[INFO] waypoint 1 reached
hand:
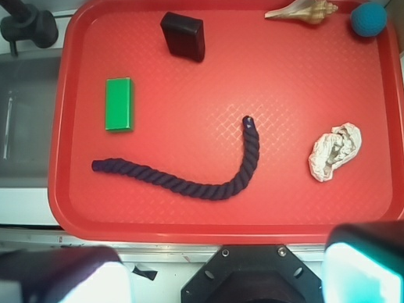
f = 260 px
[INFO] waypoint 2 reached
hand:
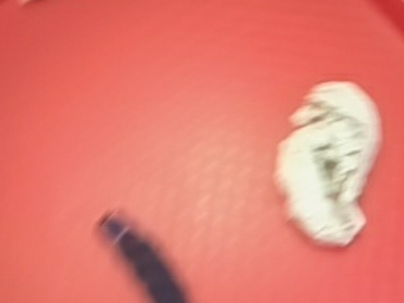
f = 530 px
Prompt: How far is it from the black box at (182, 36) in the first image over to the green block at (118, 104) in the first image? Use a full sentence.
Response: The black box at (182, 36) in the first image and the green block at (118, 104) in the first image are 10.2 centimeters apart.

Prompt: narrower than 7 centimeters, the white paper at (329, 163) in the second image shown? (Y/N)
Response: Y.

